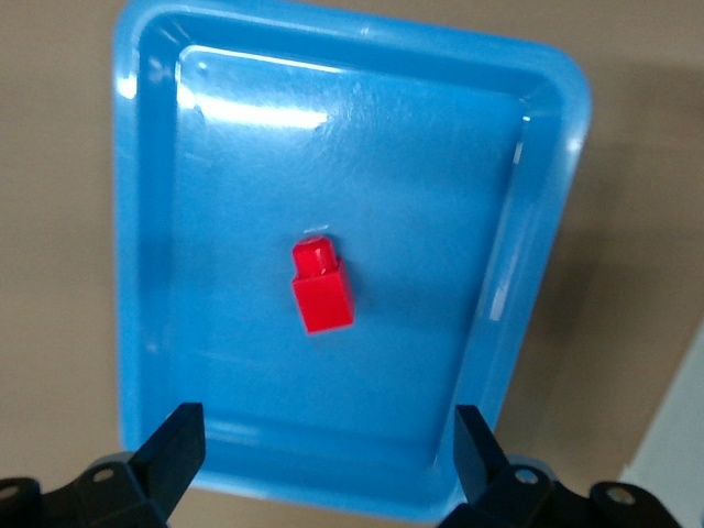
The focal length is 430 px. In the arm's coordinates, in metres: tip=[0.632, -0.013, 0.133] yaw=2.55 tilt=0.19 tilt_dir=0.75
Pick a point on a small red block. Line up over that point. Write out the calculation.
Small red block: pixel (322, 289)
Going straight down, the gripper lands at: (345, 322)
Offset right in the picture ≈ -0.014 m
Offset up in the picture ≈ 0.022 m
Picture right, in the arm's axes = (cos(yaw), sin(yaw)) = (cos(2.55), sin(2.55)) = (-0.830, 0.558)
Picture up, in the arm's axes = (-sin(yaw), cos(yaw)) = (-0.558, -0.830)
Move = offset right × picture right + offset up × picture up = -0.014 × (-0.830, 0.558) + 0.022 × (-0.558, -0.830) = (-0.001, -0.026) m
Goal = tip + move = (0.632, -0.013) + (-0.001, -0.026) = (0.631, -0.039) m
Length of the move = √((-0.001)² + (-0.026)²) = 0.026 m
Lined up before the move (within 0.02 m)? 0.026 ≥ 0.02, so no
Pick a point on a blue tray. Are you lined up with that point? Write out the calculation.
Blue tray: pixel (132, 275)
Going straight down, the gripper lands at: (345, 322)
Offset right in the picture ≈ -0.133 m
Offset up in the picture ≈ 0.031 m
Picture right, in the arm's axes = (cos(yaw), sin(yaw)) = (cos(2.55), sin(2.55)) = (-0.830, 0.558)
Picture up, in the arm's axes = (-sin(yaw), cos(yaw)) = (-0.558, -0.830)
Move = offset right × picture right + offset up × picture up = -0.133 × (-0.830, 0.558) + 0.031 × (-0.558, -0.830) = (0.093, -0.100) m
Goal = tip + move = (0.632, -0.013) + (0.093, -0.100) = (0.725, -0.113) m
Length of the move = √(0.093² + (-0.100)²) = 0.137 m
Lined up (within 0.02 m)? 0.137 ≥ 0.02, so no
